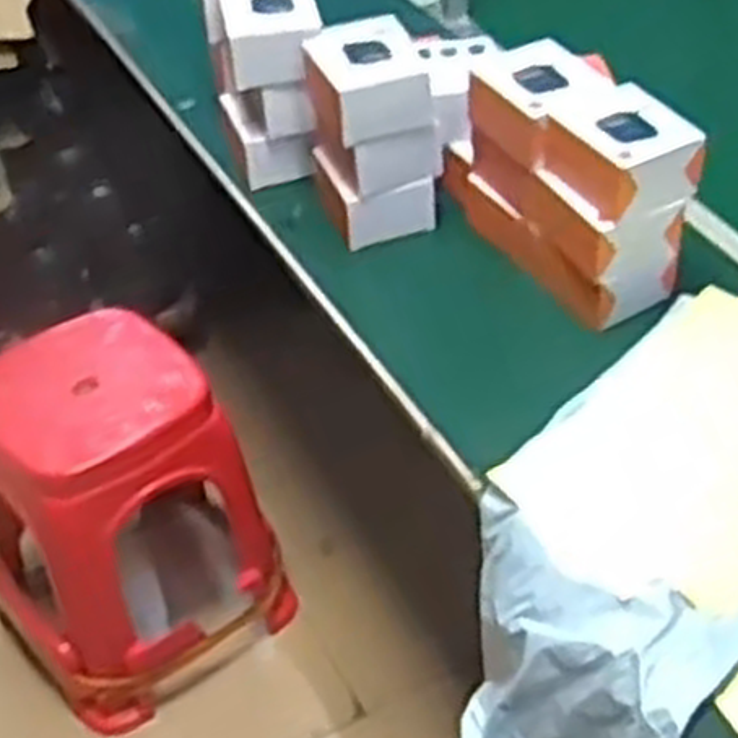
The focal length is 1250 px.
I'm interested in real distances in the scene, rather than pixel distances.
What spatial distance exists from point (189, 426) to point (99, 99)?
25.92 inches

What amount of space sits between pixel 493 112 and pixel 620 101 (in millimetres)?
123

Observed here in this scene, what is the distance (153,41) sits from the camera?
63.64 inches

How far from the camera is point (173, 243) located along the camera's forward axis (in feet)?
6.637

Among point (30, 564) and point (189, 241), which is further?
point (189, 241)

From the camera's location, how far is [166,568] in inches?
73.93

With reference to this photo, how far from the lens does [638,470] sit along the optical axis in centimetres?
101.3

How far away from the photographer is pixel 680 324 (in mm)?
1149

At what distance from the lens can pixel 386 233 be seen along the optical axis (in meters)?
1.280

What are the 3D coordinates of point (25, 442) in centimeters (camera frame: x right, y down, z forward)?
(-40.8, 8.9, 150.1)

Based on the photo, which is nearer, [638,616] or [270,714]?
[638,616]

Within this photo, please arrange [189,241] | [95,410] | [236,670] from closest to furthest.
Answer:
[95,410] < [236,670] < [189,241]

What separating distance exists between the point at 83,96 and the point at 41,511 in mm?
729

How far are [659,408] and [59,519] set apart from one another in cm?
79.2

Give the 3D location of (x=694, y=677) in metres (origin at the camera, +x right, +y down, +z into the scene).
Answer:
(0.236, 0.223, 0.891)

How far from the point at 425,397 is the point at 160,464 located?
0.473m

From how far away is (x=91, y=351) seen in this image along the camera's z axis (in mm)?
1522

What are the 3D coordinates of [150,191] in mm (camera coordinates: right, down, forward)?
(-343, -279, 2001)

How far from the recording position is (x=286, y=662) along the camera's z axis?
171.1cm

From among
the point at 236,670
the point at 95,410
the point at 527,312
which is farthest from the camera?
the point at 236,670

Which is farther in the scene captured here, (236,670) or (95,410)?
(236,670)

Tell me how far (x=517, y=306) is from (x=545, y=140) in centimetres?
19.1

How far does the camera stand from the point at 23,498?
1532 mm
